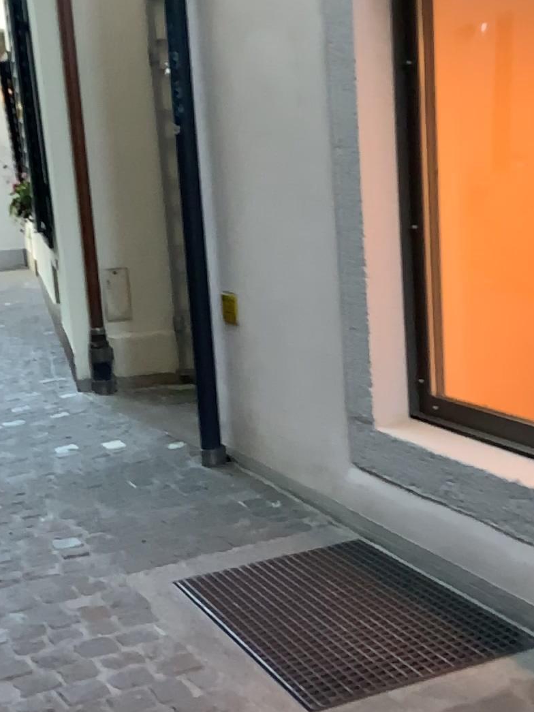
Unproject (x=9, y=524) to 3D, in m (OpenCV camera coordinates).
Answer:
(-0.94, 0.61, 3.90)

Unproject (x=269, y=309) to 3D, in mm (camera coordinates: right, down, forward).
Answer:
(9, -168, 3947)

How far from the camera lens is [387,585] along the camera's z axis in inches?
124

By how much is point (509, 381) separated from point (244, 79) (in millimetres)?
1409

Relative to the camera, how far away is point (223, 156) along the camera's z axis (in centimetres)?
411

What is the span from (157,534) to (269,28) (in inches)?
68.6

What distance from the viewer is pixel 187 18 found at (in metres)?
4.18

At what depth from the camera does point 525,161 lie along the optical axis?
3.45m

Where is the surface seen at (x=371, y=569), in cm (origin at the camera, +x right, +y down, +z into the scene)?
(32, 65, 328)

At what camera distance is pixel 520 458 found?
2.87 meters

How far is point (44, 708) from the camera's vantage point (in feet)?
8.25

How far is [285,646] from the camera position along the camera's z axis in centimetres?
277

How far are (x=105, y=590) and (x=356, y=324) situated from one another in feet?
3.67

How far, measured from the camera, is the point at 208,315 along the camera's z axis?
4.38 metres

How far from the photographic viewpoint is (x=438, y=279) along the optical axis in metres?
3.39
